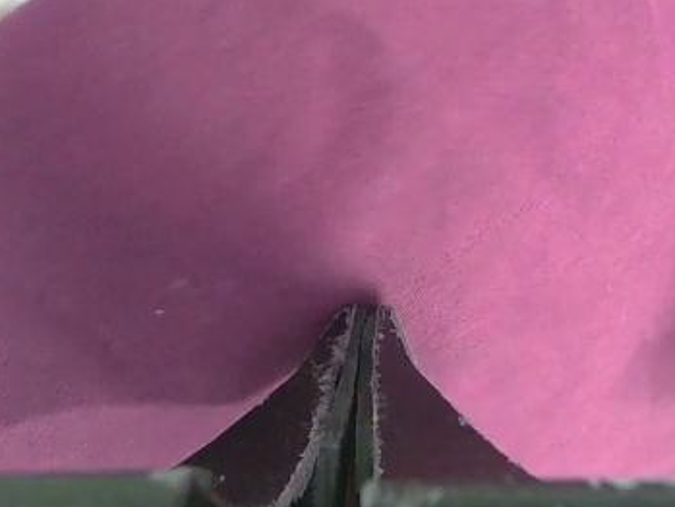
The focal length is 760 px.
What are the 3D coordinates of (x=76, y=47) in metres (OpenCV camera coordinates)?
(-0.031, -0.025, 0.092)

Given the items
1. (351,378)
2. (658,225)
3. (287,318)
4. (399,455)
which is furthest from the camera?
(658,225)

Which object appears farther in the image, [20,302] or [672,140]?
[672,140]

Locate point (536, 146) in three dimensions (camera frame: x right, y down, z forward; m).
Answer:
(0.036, -0.019, 0.133)

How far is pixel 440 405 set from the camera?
0.09 m

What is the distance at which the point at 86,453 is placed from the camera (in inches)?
5.52

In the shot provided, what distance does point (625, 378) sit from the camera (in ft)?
0.67

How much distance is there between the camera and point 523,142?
13.1 cm

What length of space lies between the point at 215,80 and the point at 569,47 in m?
0.06

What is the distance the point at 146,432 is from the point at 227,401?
0.59 inches

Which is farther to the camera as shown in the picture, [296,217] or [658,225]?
[658,225]

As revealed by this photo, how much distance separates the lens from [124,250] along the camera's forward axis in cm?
11.5

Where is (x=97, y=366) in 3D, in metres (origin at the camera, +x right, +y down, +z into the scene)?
(-0.038, 0.018, 0.128)

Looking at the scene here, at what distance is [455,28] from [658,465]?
0.20 m

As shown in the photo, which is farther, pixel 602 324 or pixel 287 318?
pixel 602 324

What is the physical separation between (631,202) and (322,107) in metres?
0.08

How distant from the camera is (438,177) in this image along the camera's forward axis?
0.423 ft

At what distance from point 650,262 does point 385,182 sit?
82 millimetres

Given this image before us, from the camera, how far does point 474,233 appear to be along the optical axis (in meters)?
0.14

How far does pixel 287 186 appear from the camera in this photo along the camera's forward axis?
4.66 inches

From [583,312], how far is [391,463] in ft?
0.36

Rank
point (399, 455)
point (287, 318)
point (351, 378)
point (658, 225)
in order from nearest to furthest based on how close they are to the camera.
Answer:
point (399, 455)
point (351, 378)
point (287, 318)
point (658, 225)

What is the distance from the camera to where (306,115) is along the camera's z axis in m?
0.11
